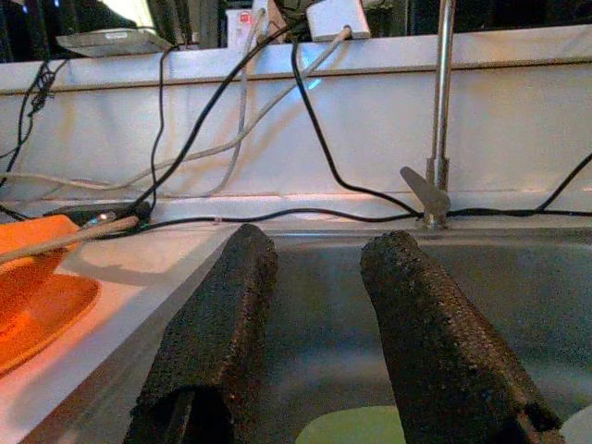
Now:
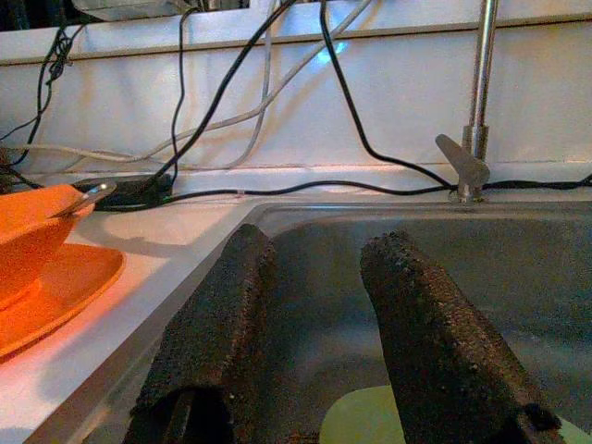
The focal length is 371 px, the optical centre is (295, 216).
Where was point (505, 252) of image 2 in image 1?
[467, 275]
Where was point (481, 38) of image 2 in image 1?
[439, 78]
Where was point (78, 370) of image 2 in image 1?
[51, 396]
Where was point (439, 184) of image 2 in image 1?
[407, 212]
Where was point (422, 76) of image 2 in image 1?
[388, 111]
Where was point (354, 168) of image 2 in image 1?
[326, 197]
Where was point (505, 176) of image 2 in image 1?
[467, 204]
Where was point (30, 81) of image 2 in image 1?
[12, 112]
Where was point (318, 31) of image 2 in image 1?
[290, 70]
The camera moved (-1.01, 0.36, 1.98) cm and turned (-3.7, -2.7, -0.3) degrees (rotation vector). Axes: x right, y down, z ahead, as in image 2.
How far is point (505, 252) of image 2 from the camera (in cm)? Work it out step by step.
Match in image 1: (467, 275)
Lens distortion: small
Without the rotation = (467, 275) rotated by (3.7, 2.7, 0.3) degrees = (487, 253)
Disparity in x = 487 - 505 = -18 px
Pixels from centre = 487 - 295 = 192 px
Depth = (focal length × move right - pixels from centre × move ahead) / disparity = (371 × (-1.01) - 192 × 1.98) / (-18) = (-374.71 - 380.16) / (-18) = -754.87 / (-18) = 41.9 cm
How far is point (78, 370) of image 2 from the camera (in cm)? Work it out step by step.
Match in image 1: (51, 396)
Lens distortion: small
Without the rotation = (51, 396) rotated by (3.7, 2.7, 0.3) degrees = (81, 362)
Disparity in y = 362 - 370 = -8 px, too small to triangulate
Depth ≈ 18.6 cm
